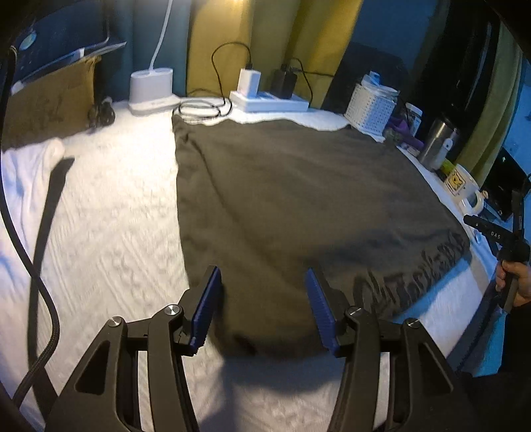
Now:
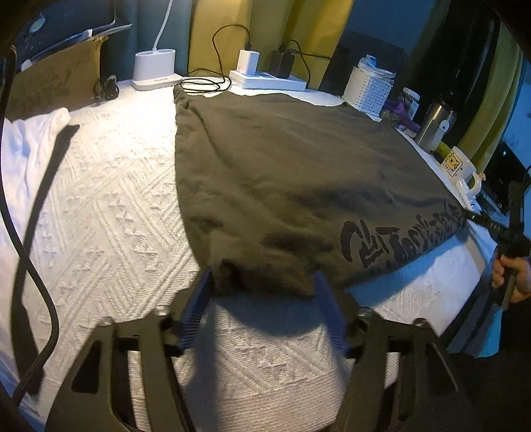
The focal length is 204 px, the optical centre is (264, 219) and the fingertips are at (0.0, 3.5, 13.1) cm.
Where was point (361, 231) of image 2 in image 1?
[371, 284]
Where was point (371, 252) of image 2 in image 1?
[381, 305]
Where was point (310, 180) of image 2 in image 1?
[317, 237]
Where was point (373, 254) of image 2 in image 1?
[382, 307]
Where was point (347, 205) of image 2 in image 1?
[355, 257]
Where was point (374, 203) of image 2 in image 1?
[381, 249]
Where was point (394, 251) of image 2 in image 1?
[400, 300]
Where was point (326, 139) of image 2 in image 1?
[333, 176]
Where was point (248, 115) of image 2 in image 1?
[251, 152]
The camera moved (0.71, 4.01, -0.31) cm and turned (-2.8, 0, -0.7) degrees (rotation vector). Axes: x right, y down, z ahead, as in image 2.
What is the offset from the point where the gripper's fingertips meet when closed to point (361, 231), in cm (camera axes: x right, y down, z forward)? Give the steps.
In image 1: (371, 284)
Lens distortion: too large to triangulate
Estimated depth ≈ 15.9 cm
Right of the camera ≈ 8.3 cm
Down from the camera ≈ 0.9 cm
From the fingertips = (right, down, depth) - fingertips = (8.3, 0.9, 15.9) - (0.0, 3.5, 13.1) = (8.3, -2.6, 2.8) cm
Between the fingers? no
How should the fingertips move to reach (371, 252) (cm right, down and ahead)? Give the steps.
In image 1: (381, 305)
Lens distortion: too large to triangulate
Estimated depth ≈ 14.7 cm
Right of the camera ≈ 8.7 cm
Down from the camera ≈ 2.6 cm
From the fingertips = (right, down, depth) - fingertips = (8.7, 2.6, 14.7) - (0.0, 3.5, 13.1) = (8.7, -0.9, 1.6) cm
Between the fingers? no
